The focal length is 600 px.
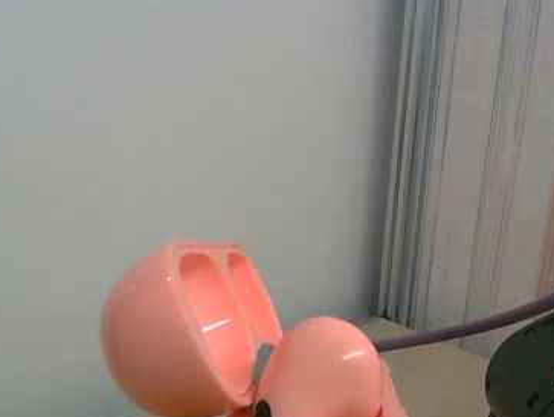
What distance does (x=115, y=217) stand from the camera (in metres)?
0.711

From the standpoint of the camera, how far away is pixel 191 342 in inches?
2.44

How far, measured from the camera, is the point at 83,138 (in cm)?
66.4

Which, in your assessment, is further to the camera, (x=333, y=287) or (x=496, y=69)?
(x=333, y=287)

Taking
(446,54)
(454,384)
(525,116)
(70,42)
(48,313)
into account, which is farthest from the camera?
(446,54)

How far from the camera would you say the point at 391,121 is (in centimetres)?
100.7

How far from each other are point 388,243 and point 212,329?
3.073ft

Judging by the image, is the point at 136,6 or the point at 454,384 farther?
the point at 454,384

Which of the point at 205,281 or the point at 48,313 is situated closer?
the point at 205,281

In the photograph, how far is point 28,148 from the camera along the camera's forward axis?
0.629 metres

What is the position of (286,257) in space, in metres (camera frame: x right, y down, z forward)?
(0.015, 0.076, 0.916)

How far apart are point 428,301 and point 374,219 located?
0.173 meters

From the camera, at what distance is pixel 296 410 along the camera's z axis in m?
0.065

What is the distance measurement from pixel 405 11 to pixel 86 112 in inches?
22.01

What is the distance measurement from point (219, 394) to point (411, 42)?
91.3 cm

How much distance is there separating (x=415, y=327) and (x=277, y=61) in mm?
493

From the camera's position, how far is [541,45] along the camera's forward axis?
2.593 ft

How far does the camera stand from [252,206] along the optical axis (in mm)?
848

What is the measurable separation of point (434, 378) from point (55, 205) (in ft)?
1.681

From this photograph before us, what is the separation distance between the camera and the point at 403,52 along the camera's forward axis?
3.045 feet

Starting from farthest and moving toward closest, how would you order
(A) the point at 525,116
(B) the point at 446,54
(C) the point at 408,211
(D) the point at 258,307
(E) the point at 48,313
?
(C) the point at 408,211, (B) the point at 446,54, (A) the point at 525,116, (E) the point at 48,313, (D) the point at 258,307

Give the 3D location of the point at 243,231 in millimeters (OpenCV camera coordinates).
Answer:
(-47, 33, 847)

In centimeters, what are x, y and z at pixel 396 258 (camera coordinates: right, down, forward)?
(20.0, 8.5, 99.0)
